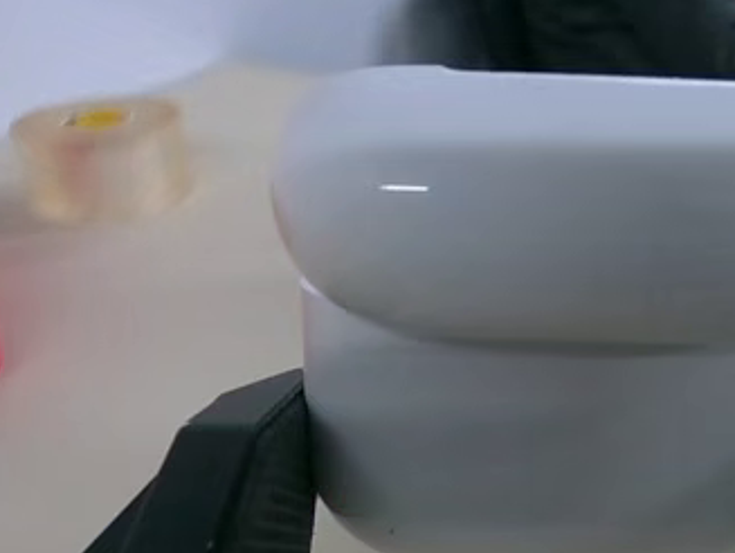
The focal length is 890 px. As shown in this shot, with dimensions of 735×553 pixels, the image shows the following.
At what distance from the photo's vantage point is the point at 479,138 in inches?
2.93

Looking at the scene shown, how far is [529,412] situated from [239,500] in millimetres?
29

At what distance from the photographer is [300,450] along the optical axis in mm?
89

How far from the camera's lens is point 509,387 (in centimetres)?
8.3

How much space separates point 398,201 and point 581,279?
0.02 meters

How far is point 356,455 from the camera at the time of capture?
8.8 centimetres

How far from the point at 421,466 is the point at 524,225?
2.8 centimetres

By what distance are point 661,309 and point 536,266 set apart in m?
0.01

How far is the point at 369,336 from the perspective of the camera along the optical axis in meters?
0.08

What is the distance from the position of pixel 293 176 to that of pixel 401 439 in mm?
27

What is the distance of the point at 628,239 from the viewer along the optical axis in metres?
0.07

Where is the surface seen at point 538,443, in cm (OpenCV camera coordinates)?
(1.6, 1.6, 8.4)

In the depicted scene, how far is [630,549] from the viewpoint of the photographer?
0.279 feet

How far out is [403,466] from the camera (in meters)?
0.09

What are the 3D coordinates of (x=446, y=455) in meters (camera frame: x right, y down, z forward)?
(0.008, 0.018, 0.086)

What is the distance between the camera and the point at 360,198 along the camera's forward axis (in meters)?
0.08

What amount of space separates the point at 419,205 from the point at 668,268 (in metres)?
0.02

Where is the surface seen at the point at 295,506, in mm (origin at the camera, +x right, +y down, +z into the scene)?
(-7, 22, 86)
